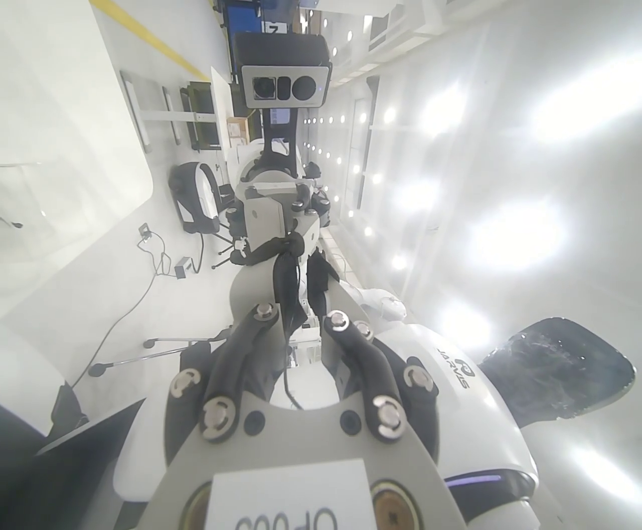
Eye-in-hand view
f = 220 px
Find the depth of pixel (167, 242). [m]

roughly 2.019 metres

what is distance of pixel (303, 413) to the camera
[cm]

roughly 6.1 centimetres

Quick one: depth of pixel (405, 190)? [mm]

roughly 4977 millimetres

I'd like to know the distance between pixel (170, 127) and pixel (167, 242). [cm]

roughly 118.3 centimetres

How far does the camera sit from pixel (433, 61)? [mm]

roughly 4226 millimetres

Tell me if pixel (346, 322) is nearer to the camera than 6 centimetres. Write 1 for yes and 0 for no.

0

